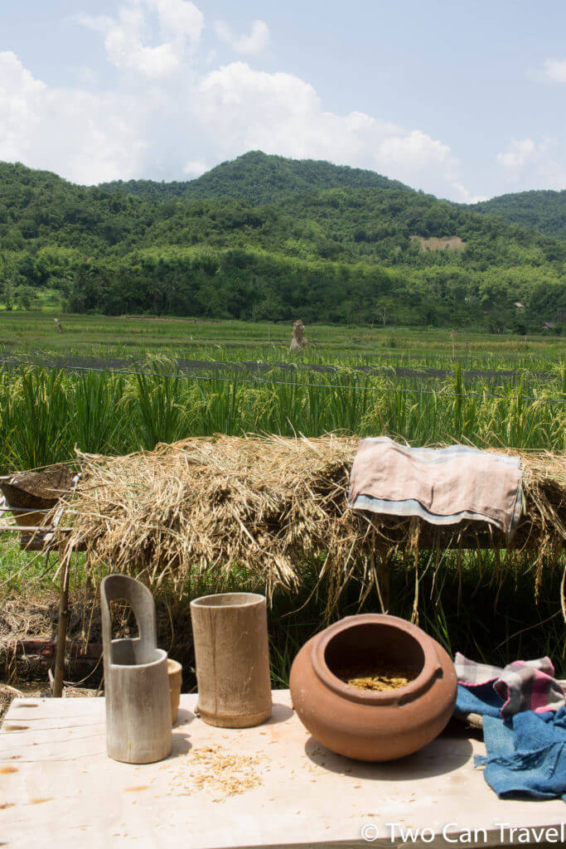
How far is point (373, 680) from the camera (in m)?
2.18
